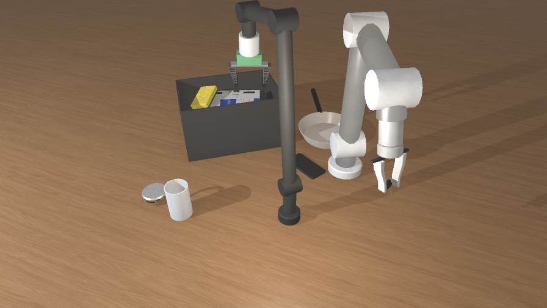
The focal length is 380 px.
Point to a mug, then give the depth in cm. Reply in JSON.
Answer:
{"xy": [178, 200], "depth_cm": 115.7}

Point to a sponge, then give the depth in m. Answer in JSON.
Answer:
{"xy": [204, 97], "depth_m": 1.448}

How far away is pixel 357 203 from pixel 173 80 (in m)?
1.227

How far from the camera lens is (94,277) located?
1.042 metres

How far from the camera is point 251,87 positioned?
162.1cm

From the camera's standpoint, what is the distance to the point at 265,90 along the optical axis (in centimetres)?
164.8

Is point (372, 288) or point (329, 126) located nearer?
point (372, 288)

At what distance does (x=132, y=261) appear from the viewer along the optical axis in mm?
1083

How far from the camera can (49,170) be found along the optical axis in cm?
141.4

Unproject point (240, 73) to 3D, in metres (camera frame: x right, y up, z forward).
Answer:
(-0.135, 0.332, 1.571)

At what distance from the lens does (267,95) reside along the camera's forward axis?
1.655 meters

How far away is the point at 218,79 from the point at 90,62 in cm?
109.0

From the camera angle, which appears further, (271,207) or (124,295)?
(271,207)

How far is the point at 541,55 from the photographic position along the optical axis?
2.241 meters

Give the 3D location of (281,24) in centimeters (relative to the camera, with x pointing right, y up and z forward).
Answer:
(1.9, 29.6, 86.6)

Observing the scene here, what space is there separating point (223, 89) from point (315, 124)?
0.419 m

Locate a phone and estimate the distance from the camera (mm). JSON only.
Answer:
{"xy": [308, 167], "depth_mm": 1408}

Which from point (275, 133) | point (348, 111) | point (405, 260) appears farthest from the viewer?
point (275, 133)

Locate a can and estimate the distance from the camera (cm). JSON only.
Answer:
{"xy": [154, 194], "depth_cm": 125.5}

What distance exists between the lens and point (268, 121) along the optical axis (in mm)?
1438

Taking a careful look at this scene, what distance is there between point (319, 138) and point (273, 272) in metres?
0.672
